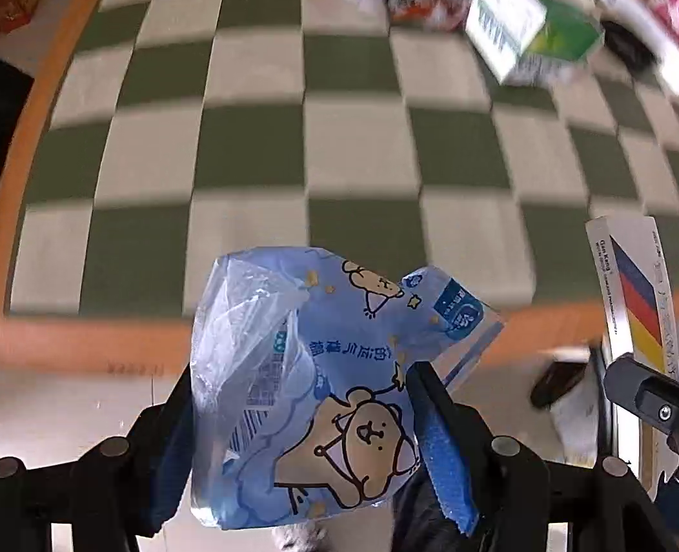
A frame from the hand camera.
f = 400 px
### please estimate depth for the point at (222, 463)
It's roughly 8.4 cm from the lens.

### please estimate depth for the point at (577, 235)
It's roughly 27.0 cm from the lens.

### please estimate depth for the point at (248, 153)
It's roughly 25.8 cm from the lens.

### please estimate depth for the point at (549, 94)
It's roughly 30.4 cm from the lens.

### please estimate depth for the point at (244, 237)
It's roughly 24.3 cm from the lens.

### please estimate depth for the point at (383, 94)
It's roughly 28.1 cm from the lens.

